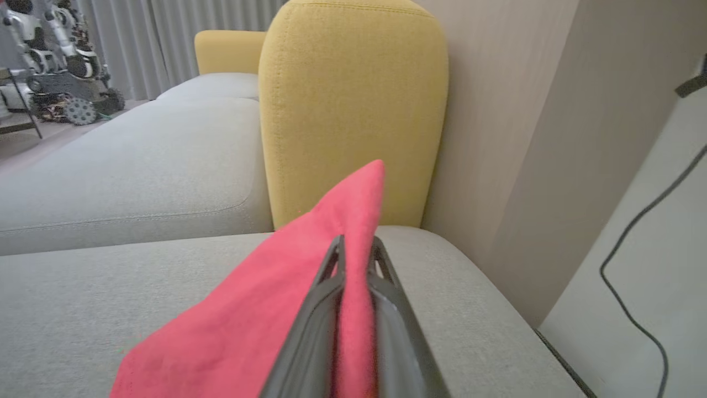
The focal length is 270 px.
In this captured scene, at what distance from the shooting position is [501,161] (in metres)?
0.381

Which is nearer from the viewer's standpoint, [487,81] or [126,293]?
[126,293]

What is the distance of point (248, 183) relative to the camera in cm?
60.1

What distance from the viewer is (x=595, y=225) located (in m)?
0.450

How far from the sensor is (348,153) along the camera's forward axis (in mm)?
451

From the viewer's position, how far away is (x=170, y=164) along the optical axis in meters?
0.589

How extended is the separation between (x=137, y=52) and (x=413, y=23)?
11.882 ft

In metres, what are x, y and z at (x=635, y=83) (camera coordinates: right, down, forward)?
(0.334, -0.164, 0.305)

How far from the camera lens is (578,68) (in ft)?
0.969

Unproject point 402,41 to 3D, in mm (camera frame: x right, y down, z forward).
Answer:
(71, -262, 392)

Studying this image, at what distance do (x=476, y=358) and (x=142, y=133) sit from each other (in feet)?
3.097

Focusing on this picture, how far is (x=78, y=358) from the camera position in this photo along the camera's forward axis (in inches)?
8.13

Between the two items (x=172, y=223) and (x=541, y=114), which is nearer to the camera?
(x=541, y=114)

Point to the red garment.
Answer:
[265, 309]

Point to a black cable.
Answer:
(602,270)

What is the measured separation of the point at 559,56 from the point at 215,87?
5.849 ft

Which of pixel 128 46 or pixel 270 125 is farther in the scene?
pixel 128 46

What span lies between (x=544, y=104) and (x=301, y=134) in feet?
1.063

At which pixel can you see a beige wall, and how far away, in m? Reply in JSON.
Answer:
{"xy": [524, 137], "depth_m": 0.343}

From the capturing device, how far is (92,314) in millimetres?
244
